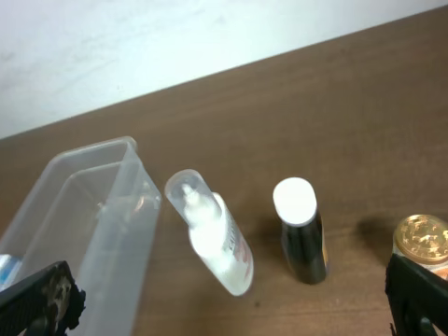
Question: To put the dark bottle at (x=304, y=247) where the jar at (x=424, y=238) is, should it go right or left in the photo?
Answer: right

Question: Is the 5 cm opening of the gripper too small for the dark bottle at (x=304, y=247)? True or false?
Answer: False.

